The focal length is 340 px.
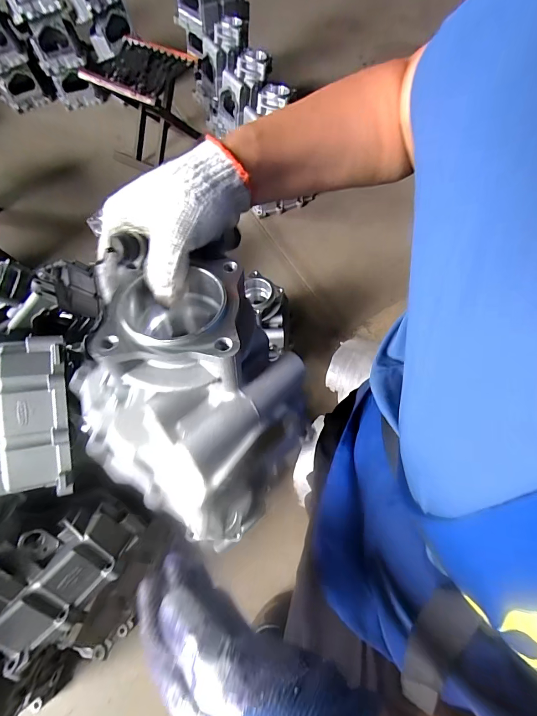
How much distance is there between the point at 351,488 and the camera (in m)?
0.331

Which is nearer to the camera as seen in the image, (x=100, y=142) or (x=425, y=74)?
(x=425, y=74)

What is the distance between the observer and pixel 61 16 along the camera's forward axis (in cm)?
114.2

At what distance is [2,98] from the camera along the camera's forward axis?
1344mm

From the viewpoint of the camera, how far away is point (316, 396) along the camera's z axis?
95.5cm

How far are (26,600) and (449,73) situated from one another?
726 millimetres

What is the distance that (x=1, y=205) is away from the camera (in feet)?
4.018

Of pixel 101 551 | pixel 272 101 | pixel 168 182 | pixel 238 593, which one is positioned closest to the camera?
pixel 168 182

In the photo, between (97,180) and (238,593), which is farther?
(97,180)

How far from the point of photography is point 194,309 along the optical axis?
28.0 centimetres

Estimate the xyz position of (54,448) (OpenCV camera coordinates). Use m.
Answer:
(-0.309, 0.130, 0.492)

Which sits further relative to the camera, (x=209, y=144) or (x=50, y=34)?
(x=50, y=34)

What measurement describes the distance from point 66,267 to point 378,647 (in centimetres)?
92.1

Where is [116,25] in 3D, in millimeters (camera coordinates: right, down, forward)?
(-520, -1141, 1173)

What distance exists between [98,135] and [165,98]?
16.26 inches

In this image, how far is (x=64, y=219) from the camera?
120.3cm

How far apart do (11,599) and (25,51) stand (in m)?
1.703

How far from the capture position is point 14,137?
126.3 cm

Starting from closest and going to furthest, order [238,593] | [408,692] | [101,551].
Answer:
[408,692] → [101,551] → [238,593]

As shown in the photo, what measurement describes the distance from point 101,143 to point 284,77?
942 mm

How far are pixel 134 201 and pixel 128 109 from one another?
1467mm

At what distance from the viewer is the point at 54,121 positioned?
1.308 meters

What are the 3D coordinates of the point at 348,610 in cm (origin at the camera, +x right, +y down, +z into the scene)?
(7.5, 23.7, 32.1)
